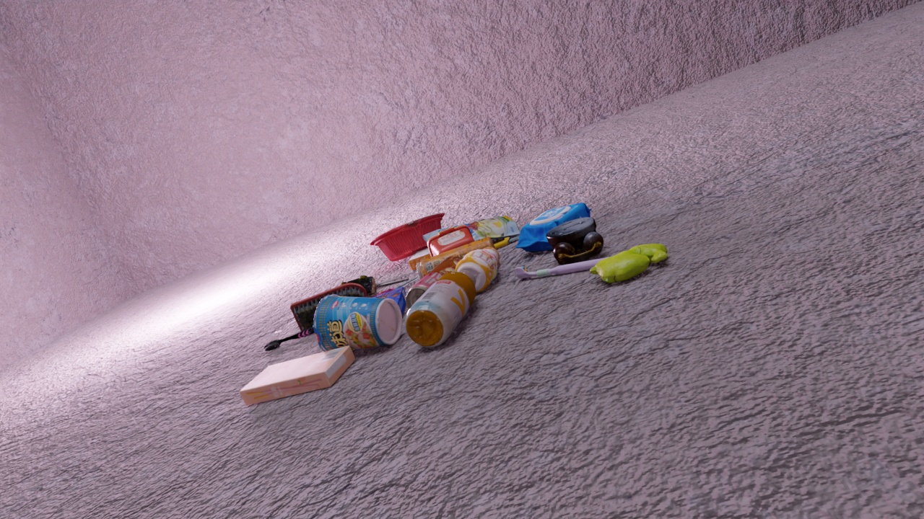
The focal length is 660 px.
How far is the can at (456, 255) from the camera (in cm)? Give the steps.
Edges: (414, 268), (494, 243)
Real size ≈ 15.6 cm
Size in the image = sqrt((494 - 414)^2 + (268 - 243)^2) = 84 px
Distance = focal length * real size / size in the image = 660 * 15.6 / 84 = 122.6 cm
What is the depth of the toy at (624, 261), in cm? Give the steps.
Edges: (593, 274), (665, 246)
Real size ≈ 10.6 cm
Size in the image = sqrt((665 - 593)^2 + (274 - 246)^2) = 77 px
Distance = focal length * real size / size in the image = 660 * 10.6 / 77 = 90.9 cm
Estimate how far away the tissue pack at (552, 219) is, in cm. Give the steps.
Edges: (526, 251), (582, 202)
Real size ≈ 13.8 cm
Size in the image = sqrt((582 - 526)^2 + (251 - 202)^2) = 74 px
Distance = focal length * real size / size in the image = 660 * 13.8 / 74 = 123.1 cm
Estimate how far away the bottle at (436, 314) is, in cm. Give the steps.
Edges: (467, 275), (414, 342)
Real size ≈ 12.7 cm
Size in the image = sqrt((467 - 414)^2 + (342 - 275)^2) = 85 px
Distance = focal length * real size / size in the image = 660 * 12.7 / 85 = 98.6 cm
